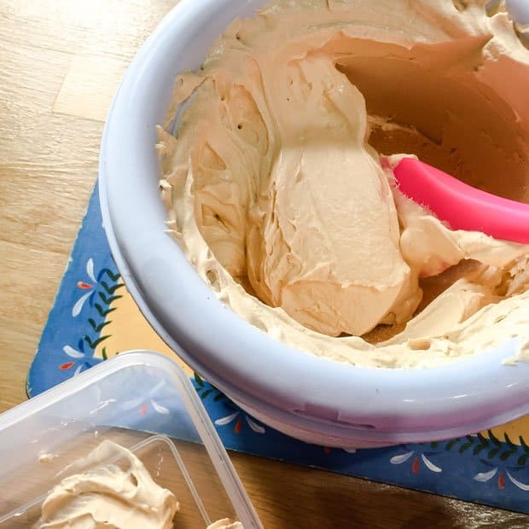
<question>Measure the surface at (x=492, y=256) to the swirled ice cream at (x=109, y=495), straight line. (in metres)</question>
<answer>0.208 metres</answer>
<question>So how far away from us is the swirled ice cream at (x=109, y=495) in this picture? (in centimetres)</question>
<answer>42.6 centimetres</answer>
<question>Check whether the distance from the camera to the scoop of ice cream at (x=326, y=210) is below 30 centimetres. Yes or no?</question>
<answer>no</answer>
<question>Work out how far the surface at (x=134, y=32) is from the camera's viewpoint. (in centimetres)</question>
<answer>55.5 centimetres</answer>
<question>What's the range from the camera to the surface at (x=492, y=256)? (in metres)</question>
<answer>0.393 metres</answer>
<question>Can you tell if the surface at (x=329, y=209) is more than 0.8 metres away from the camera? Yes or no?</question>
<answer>no</answer>
